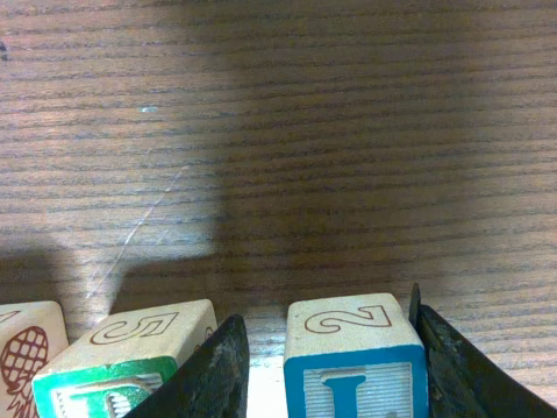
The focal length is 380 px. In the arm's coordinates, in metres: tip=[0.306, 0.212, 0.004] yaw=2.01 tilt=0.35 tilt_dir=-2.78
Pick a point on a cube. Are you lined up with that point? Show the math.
Cube: at (355, 361)
Going straight down, the gripper lands at: (321, 346)
Gap right in the image ≈ 0.006 m
Gap up in the image ≈ 0.006 m (measured parallel to the ground, though from here the point appears below the landing spot)
Image right, in the arm's axes = (cos(yaw), sin(yaw)) = (cos(2.01), sin(2.01)) = (-0.425, 0.905)
Image up, in the arm's axes = (-sin(yaw), cos(yaw)) = (-0.905, -0.425)
Move = gap right × image right + gap up × image up = 0.006 × (-0.425, 0.905) + 0.006 × (-0.905, -0.425) = (-0.008, 0.003) m
Target = tip + move = (0.306, 0.212) + (-0.008, 0.003) = (0.298, 0.215) m
Distance to move = √((-0.008)² + 0.003²) = 0.009 m
Lined up (within 0.02 m)? 0.009 < 0.02, so yes
